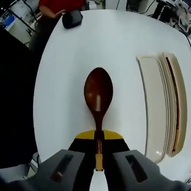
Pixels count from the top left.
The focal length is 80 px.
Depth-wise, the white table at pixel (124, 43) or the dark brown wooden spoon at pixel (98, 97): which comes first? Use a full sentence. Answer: Weighing the white table at pixel (124, 43) against the dark brown wooden spoon at pixel (98, 97) for camera distance, the nearer is the dark brown wooden spoon.
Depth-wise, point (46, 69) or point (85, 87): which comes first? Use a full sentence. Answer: Weighing point (46, 69) against point (85, 87) for camera distance, the nearer is point (85, 87).
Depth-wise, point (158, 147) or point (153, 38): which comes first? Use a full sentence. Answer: Weighing point (158, 147) against point (153, 38) for camera distance, the nearer is point (158, 147).
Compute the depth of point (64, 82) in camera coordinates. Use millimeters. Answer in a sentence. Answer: The distance between the camera and point (64, 82) comes out to 151 millimetres.
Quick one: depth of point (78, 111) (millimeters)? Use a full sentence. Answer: From where the picture was taken, point (78, 111) is about 141 millimetres away.
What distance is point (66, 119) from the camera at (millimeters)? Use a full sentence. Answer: From where the picture was taken, point (66, 119) is about 141 millimetres away.
